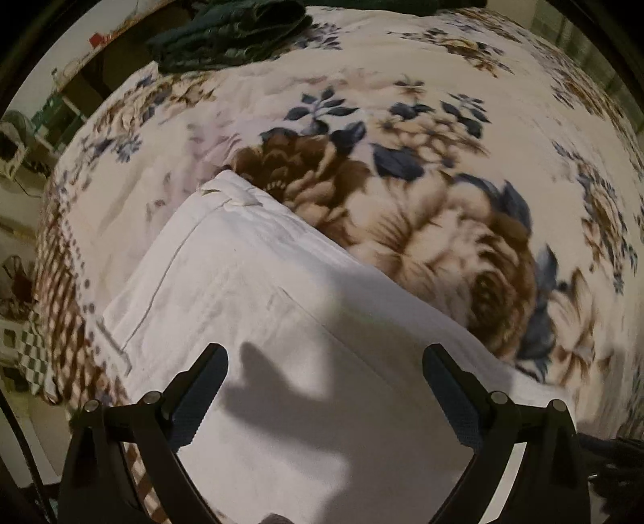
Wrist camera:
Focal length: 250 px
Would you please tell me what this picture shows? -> It shows a wide-angle view of a gripper above a piece of white fabric lying on a bed with a flower-patterned cover.
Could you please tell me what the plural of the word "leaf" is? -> The plural of "leaf" is "leaves".
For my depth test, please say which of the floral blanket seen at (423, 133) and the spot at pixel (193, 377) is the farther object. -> floral blanket seen at (423, 133)
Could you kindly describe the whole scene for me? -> A white cloth lies on a bedspread printed with brown and cream flowers and dark blue leaves, with the gripper's two dark jaws reaching in from the bottom and casting a shadow on the cloth. Some dark green fabric rests at the far edge of the bed. A cluttered part of the room can be seen on the left.
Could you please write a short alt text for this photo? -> Two dark gripper jaws hover over a white cloth on a floral bedspread.
